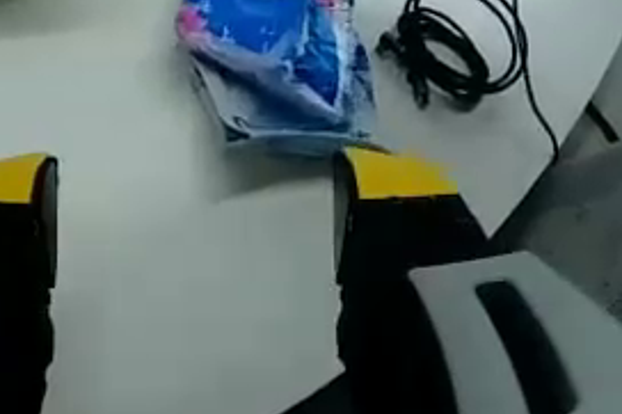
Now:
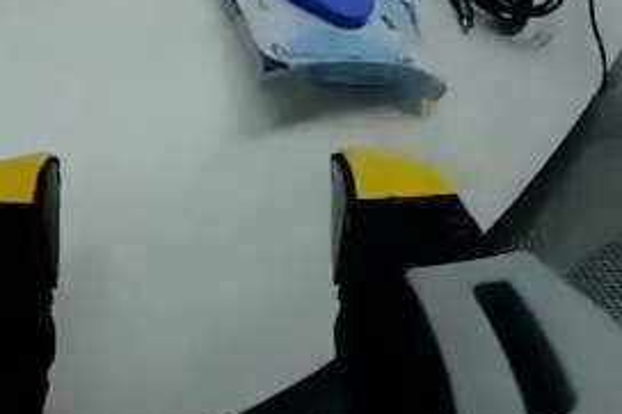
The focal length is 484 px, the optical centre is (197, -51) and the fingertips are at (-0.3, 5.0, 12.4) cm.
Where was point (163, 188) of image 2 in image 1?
[133, 243]
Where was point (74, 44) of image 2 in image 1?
[48, 105]
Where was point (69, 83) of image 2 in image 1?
[43, 141]
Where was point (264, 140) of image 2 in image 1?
[229, 203]
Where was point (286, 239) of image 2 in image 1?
[256, 290]
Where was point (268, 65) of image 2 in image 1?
[231, 135]
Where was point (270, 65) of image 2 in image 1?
[233, 135]
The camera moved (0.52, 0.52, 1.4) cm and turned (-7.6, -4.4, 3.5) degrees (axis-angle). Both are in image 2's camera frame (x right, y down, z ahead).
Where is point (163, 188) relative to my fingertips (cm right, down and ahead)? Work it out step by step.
In image 1: (133, 243)
Lens distortion: too large to triangulate
Depth by eye: about 17.2 cm
Right of the camera: about -1.3 cm
Down from the camera: about 9.3 cm
From the fingertips = (right, down, depth) - fingertips = (-1.3, 9.3, 17.2) - (-0.3, 5.0, 12.4) = (-1.0, 4.3, 4.8) cm
Would the fingertips close on that exact spot? no
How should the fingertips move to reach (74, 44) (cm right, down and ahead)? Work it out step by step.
In image 1: (48, 105)
Lens distortion: too large to triangulate
Depth by eye: about 21.0 cm
Right of the camera: about -5.5 cm
Down from the camera: about 4.3 cm
From the fingertips = (right, down, depth) - fingertips = (-5.5, 4.3, 21.0) - (-0.3, 5.0, 12.4) = (-5.2, -0.7, 8.6) cm
Would the fingertips close on that exact spot? no
